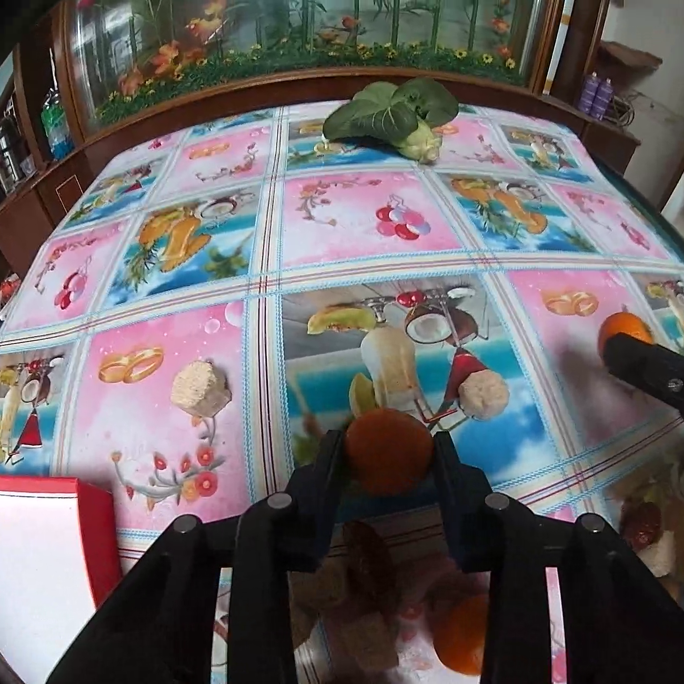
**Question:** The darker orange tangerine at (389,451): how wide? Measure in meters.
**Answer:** That'd be about 0.031 meters.

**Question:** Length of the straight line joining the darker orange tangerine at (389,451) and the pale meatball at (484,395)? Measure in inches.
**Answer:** It comes to 2.2 inches.

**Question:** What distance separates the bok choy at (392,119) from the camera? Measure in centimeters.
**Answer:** The bok choy at (392,119) sits about 25.9 centimeters away.

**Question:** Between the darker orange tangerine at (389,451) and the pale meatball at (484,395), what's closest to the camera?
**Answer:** The darker orange tangerine is closer.

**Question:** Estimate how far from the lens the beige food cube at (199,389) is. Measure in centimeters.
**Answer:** 12.8 centimeters.

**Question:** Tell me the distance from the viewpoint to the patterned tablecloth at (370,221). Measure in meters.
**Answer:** The patterned tablecloth at (370,221) sits about 0.224 meters away.

